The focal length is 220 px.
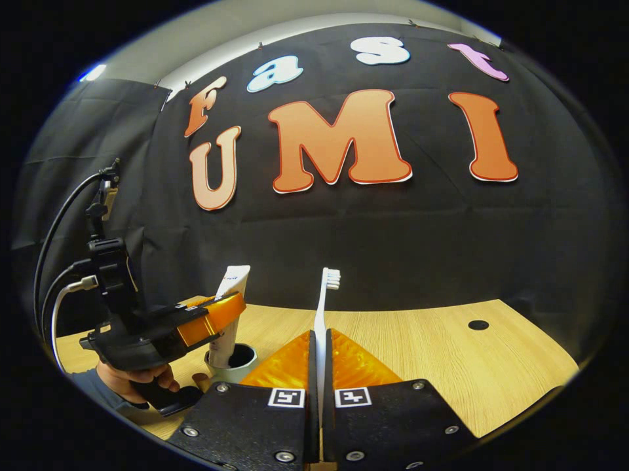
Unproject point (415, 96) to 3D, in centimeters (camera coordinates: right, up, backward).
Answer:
(26.0, 41.6, -38.3)

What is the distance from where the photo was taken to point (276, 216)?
1.906 ft

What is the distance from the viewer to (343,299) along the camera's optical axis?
54.7cm

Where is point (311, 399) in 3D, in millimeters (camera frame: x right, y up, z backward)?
(-2, -77, -62)

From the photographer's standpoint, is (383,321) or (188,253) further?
(188,253)

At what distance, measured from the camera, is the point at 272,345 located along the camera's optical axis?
392mm

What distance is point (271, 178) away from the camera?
569 millimetres

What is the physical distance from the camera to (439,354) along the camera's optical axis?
0.27m

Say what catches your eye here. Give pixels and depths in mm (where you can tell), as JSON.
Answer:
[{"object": "toothbrush", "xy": [320, 320], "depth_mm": 148}, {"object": "toothpaste", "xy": [234, 281]}, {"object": "wooden desktop", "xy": [453, 366], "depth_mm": 220}, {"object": "pale cup", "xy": [240, 369], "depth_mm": 213}]

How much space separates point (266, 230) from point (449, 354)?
57.1 centimetres

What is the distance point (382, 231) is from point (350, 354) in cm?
41.7

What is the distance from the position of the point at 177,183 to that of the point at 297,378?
0.94 meters

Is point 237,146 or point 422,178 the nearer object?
point 422,178

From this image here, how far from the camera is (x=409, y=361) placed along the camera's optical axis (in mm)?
274

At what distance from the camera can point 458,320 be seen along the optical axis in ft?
1.20

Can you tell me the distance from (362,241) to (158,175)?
3.171ft

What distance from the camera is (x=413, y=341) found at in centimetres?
33.9
